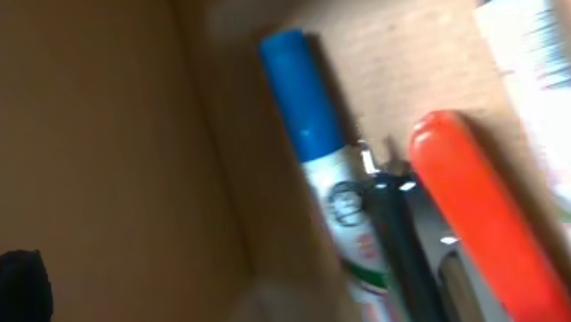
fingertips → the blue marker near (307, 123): 2.8 inches
